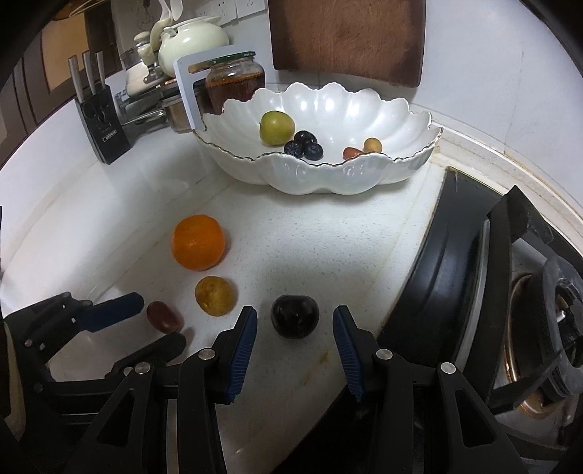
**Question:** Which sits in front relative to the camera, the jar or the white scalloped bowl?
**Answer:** The white scalloped bowl

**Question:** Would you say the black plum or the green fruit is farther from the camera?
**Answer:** The green fruit

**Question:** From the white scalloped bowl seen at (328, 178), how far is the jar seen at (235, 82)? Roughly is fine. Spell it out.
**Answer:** Twenty-six centimetres

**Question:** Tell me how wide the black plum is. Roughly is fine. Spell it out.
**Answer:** Three centimetres

